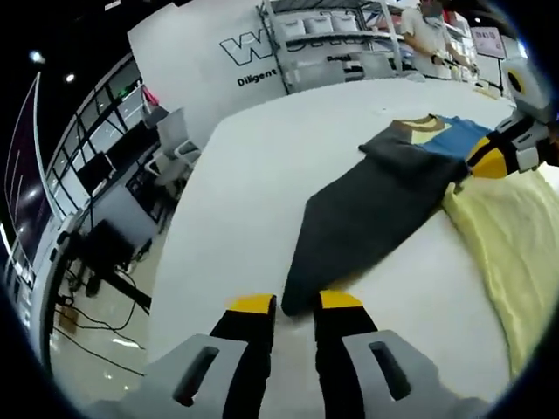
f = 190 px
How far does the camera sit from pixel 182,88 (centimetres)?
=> 169.9
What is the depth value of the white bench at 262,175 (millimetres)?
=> 273
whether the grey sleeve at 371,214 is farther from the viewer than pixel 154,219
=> No
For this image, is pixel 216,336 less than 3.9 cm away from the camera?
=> No
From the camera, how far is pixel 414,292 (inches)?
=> 3.8
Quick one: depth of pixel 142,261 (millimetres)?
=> 1413
